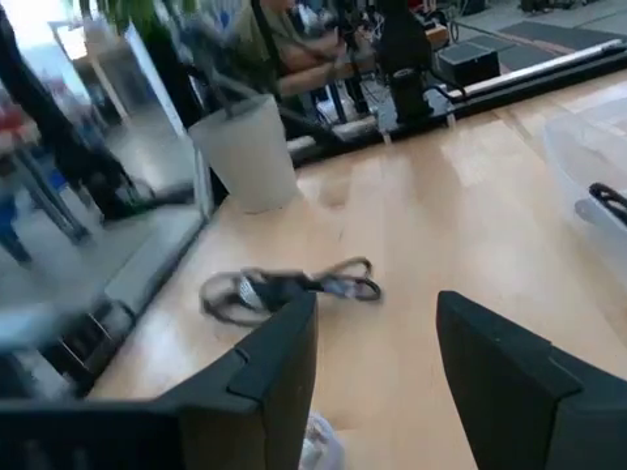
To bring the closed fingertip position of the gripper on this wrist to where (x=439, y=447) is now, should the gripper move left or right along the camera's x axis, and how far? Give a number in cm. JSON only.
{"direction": "right", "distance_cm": 5.2}

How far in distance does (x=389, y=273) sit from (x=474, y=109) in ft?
1.422

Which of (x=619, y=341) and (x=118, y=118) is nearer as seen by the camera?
(x=619, y=341)

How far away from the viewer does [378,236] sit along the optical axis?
0.461 meters

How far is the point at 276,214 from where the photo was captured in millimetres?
620

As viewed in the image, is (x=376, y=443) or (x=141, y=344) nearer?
(x=376, y=443)

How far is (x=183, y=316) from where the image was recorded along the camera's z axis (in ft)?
1.534

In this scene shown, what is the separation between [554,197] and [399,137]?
35.7 cm

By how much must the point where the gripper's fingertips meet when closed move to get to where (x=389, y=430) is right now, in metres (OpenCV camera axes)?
(0.028, 0.101, 0.146)

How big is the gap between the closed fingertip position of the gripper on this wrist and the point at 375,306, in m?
0.260

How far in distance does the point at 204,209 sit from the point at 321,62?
6.167 feet

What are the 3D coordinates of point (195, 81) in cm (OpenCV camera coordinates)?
(-20.0, -26.2, 73.3)

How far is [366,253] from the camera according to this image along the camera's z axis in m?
0.440

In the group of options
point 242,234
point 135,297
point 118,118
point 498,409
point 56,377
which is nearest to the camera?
point 498,409

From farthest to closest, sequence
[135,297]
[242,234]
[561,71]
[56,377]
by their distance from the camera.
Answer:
[561,71], [242,234], [135,297], [56,377]

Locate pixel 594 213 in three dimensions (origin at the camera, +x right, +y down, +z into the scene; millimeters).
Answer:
(206, -16, 292)

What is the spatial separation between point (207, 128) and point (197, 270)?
241 millimetres

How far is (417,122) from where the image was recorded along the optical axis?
2.295 feet

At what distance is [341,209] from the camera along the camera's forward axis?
1.828 feet

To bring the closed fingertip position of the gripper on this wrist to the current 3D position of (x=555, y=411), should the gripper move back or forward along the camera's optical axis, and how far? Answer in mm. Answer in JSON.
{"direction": "back", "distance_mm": 52}

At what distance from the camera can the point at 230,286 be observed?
44.2cm

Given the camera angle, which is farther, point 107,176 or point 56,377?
point 107,176

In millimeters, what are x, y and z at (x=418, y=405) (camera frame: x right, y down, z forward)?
(67, 108, 261)

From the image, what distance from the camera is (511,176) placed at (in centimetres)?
46.6

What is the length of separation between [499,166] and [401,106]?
26.4 cm

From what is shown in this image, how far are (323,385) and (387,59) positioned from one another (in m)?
0.525

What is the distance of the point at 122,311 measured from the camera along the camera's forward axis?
50.3cm
